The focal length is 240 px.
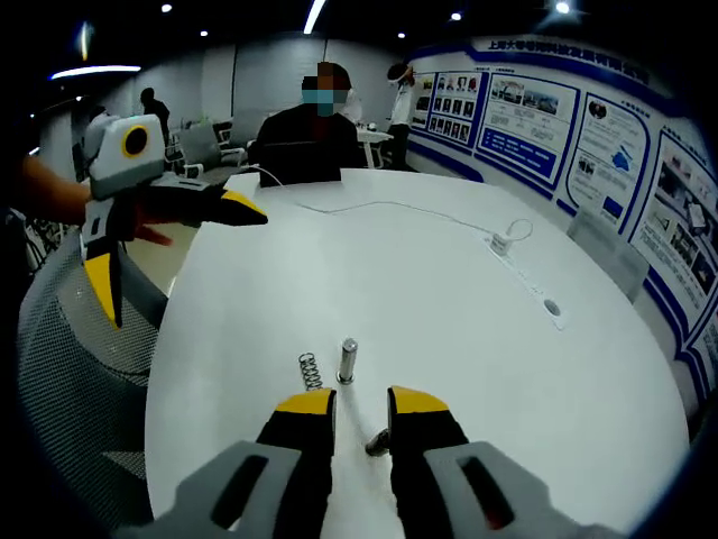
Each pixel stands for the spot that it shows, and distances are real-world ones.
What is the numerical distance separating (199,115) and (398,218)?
4.864m

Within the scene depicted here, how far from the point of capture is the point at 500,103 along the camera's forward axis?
171.2cm

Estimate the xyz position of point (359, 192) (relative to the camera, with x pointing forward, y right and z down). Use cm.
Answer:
(57.8, -0.9, -22.0)

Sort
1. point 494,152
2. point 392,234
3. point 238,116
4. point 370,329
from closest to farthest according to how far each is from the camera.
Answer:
point 370,329 < point 392,234 < point 494,152 < point 238,116

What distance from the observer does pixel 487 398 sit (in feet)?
0.663

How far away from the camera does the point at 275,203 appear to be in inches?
18.89

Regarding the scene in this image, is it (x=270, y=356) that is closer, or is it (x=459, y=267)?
(x=270, y=356)

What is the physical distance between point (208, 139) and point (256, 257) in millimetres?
2357

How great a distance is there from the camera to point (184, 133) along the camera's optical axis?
4.571 ft

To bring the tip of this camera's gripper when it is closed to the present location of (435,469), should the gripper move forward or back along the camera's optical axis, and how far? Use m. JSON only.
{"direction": "back", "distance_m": 0.081}

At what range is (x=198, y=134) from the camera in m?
1.541

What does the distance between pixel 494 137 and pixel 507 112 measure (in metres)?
0.364

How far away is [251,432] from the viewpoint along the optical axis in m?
0.153

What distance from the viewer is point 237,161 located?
1960mm

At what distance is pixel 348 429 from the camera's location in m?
0.172

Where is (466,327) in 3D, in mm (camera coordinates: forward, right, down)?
(277, 131, 62)

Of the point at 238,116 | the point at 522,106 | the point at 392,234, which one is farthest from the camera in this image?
the point at 238,116

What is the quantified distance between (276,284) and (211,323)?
10.0 cm

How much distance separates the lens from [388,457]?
155 millimetres

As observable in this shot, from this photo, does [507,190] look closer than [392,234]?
No

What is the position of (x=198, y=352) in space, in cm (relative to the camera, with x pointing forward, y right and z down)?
(19.9, -17.6, 7.8)

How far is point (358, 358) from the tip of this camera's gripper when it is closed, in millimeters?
106

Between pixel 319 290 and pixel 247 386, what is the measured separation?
150 mm

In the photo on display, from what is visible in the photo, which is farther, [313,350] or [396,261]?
[396,261]

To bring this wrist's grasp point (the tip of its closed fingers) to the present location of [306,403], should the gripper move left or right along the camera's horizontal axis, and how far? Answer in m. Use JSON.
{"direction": "left", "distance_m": 0.028}

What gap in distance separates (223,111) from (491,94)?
4337 millimetres

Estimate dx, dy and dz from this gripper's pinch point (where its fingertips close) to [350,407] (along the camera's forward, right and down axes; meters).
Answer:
(0.063, -0.015, 0.053)
